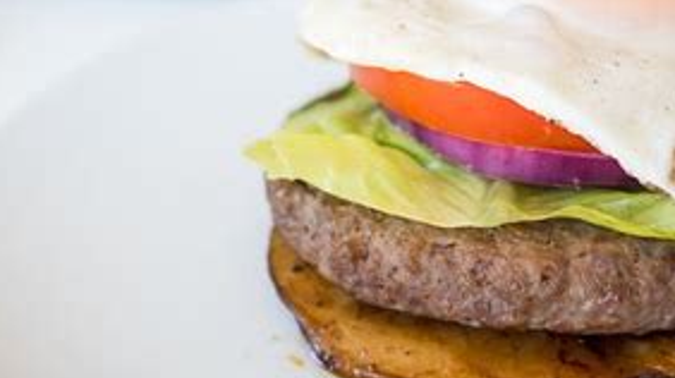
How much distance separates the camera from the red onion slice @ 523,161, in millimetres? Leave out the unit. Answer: 471
